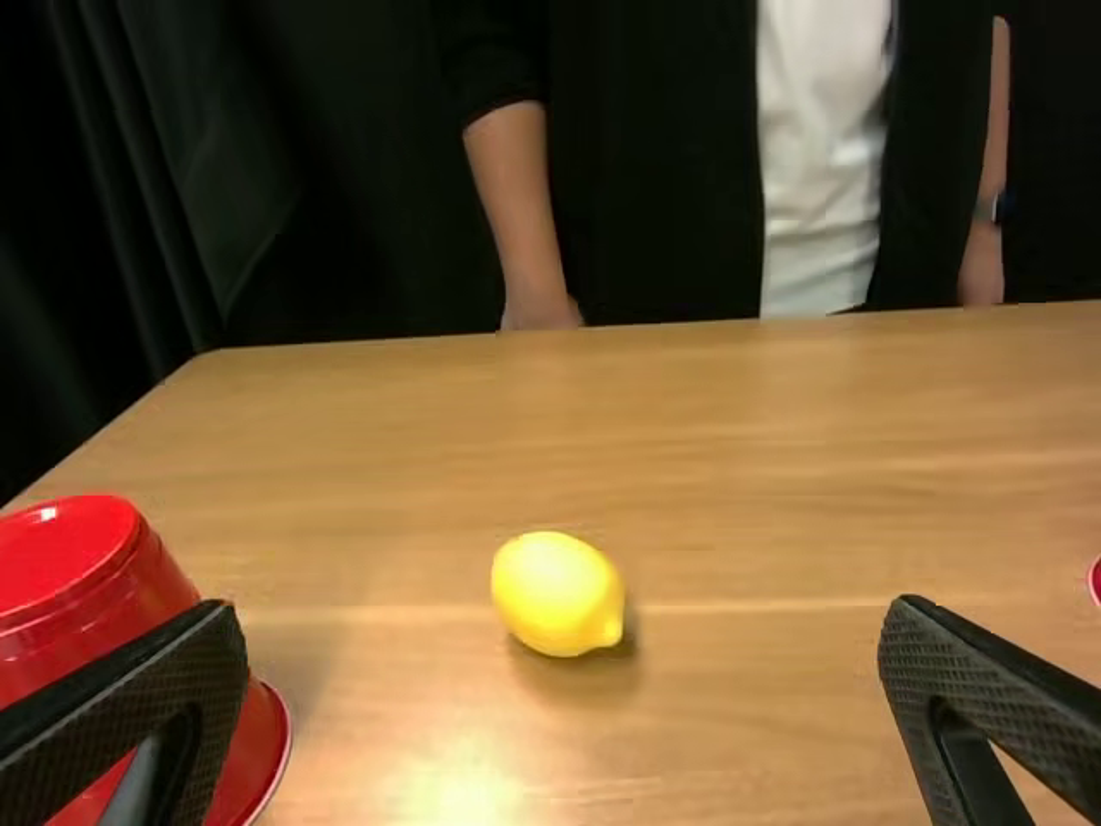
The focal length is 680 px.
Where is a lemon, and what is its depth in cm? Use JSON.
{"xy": [556, 589], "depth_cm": 27.5}
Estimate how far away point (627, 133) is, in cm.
58.2
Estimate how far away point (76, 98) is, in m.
0.588
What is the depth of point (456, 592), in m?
0.334
